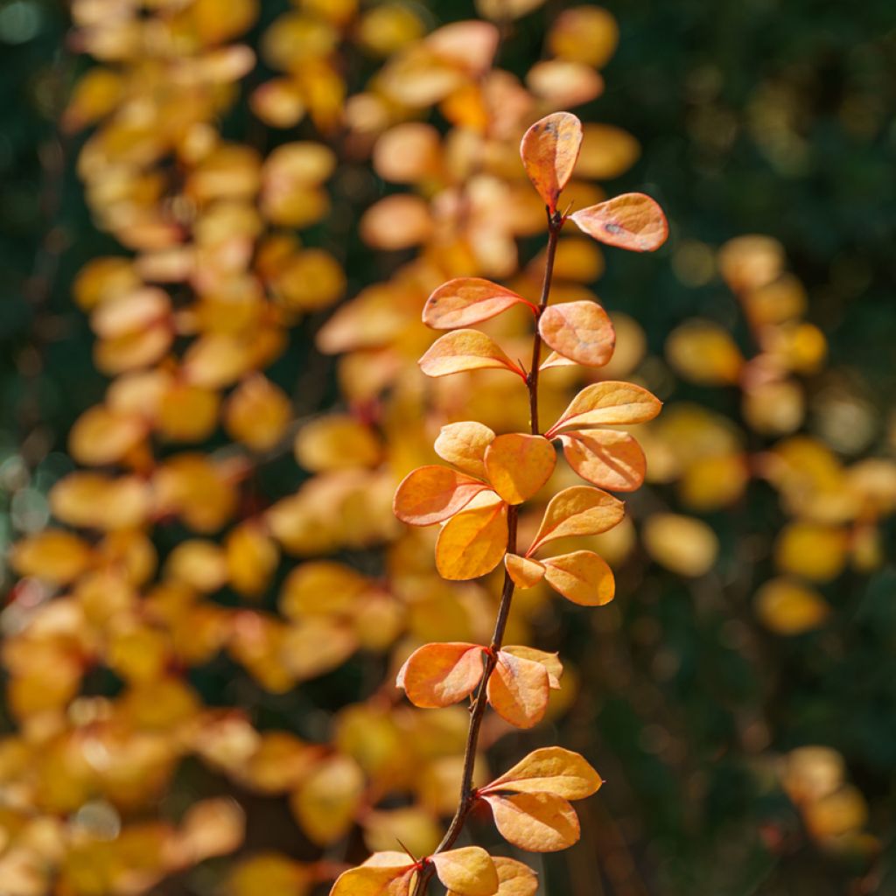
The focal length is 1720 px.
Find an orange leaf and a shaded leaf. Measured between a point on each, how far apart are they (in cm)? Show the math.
Orange leaf: at (606, 407), depth ~ 33.0 cm
Shaded leaf: at (467, 303), depth ~ 34.0 cm
Gap in the image plane ~ 3.4 cm
Depth gap = 34.0 - 33.0 = 1.0 cm
Total distance = sqrt(gap in the image plane**2 + depth gap**2) = sqrt(3.4**2 + 1.0**2) = 3.5 cm
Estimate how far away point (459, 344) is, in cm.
33.6
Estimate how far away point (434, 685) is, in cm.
33.1
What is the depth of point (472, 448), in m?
0.333
